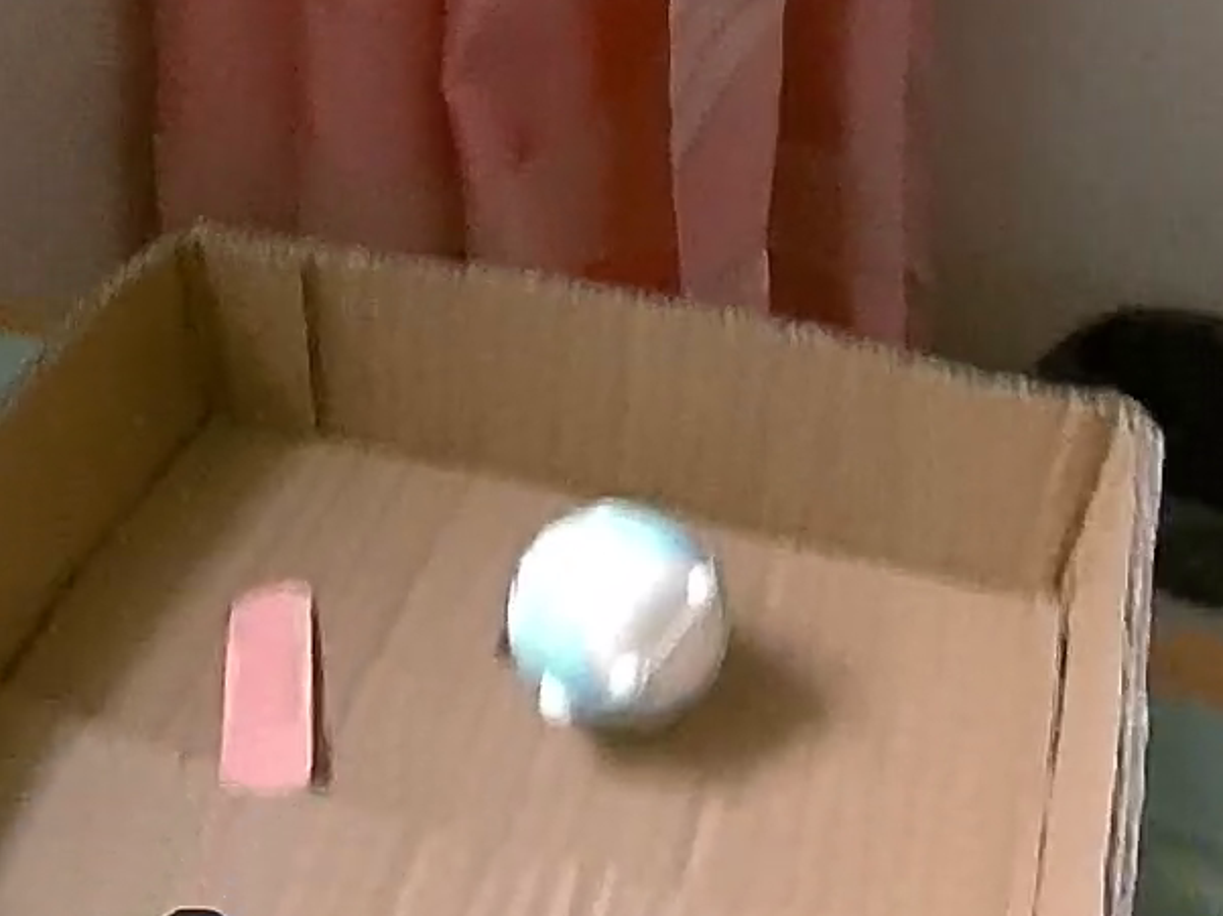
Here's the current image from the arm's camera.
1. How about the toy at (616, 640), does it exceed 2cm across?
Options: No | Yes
Yes
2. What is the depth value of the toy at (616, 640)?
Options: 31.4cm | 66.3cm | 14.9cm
31.4cm
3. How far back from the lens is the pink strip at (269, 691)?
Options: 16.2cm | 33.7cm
33.7cm
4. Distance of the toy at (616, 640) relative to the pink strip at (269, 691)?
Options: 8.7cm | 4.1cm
8.7cm
